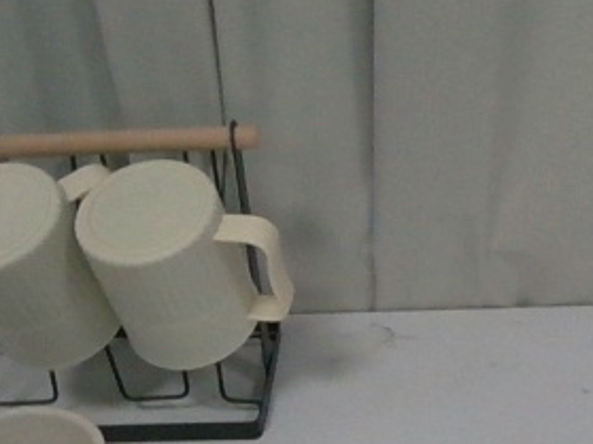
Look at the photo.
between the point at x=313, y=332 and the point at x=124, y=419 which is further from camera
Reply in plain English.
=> Looks like the point at x=313, y=332.
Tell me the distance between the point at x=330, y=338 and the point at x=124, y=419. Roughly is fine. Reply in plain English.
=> The distance is about 0.16 meters.
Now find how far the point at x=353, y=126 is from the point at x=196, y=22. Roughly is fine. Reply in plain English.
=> Straight line: 0.12 meters.
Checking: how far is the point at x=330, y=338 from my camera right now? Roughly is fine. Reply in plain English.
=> It's roughly 0.62 meters from the lens.
